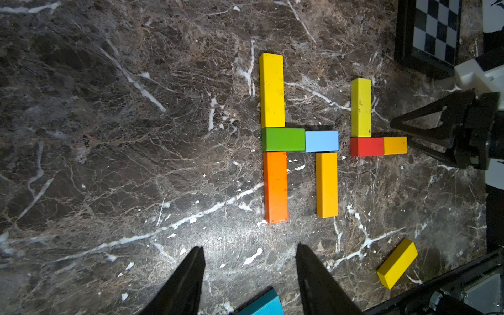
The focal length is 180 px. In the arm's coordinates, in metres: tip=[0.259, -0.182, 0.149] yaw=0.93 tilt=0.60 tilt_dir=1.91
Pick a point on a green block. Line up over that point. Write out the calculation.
Green block: at (281, 139)
Going straight down, the gripper lands at: (210, 199)
Gap right in the picture ≈ 0.091 m
Gap up in the picture ≈ 0.070 m
Picture right, in the arm's axes = (cos(yaw), sin(yaw)) = (cos(0.93), sin(0.93)) = (0.598, 0.802)
Picture up, in the arm's axes = (-sin(yaw), cos(yaw)) = (-0.802, 0.598)
Move = gap right * picture right + gap up * picture up = 0.091 * (0.598, 0.802) + 0.070 * (-0.802, 0.598) = (-0.002, 0.115) m
Goal = tip + move = (0.259, -0.182) + (-0.002, 0.115) = (0.257, -0.067) m
Length of the move = sqrt((-0.002)^2 + 0.115^2) = 0.115 m
Lined up to begin with (within 0.02 m)? 0.115 >= 0.02, so no
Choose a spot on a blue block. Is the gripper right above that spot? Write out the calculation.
Blue block: at (323, 141)
Going straight down, the gripper lands at: (210, 199)
Gap right in the picture ≈ 0.162 m
Gap up in the picture ≈ 0.069 m
Picture right, in the arm's axes = (cos(yaw), sin(yaw)) = (cos(0.93), sin(0.93)) = (0.598, 0.802)
Picture up, in the arm's axes = (-sin(yaw), cos(yaw)) = (-0.802, 0.598)
Move = gap right * picture right + gap up * picture up = 0.162 * (0.598, 0.802) + 0.069 * (-0.802, 0.598) = (0.042, 0.171) m
Goal = tip + move = (0.259, -0.182) + (0.042, 0.171) = (0.301, -0.011) m
Length of the move = sqrt(0.042^2 + 0.171^2) = 0.176 m
Lined up (within 0.02 m)? 0.176 >= 0.02, so no
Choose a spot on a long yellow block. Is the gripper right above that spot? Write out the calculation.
Long yellow block: at (361, 84)
Going straight down, the gripper lands at: (210, 199)
Gap right in the picture ≈ 0.239 m
Gap up in the picture ≈ 0.157 m
Picture right, in the arm's axes = (cos(yaw), sin(yaw)) = (cos(0.93), sin(0.93)) = (0.598, 0.802)
Picture up, in the arm's axes = (-sin(yaw), cos(yaw)) = (-0.802, 0.598)
Move = gap right * picture right + gap up * picture up = 0.239 * (0.598, 0.802) + 0.157 * (-0.802, 0.598) = (0.017, 0.286) m
Goal = tip + move = (0.259, -0.182) + (0.017, 0.286) = (0.276, 0.104) m
Length of the move = sqrt(0.017^2 + 0.286^2) = 0.287 m
Lined up (within 0.02 m)? 0.287 >= 0.02, so no
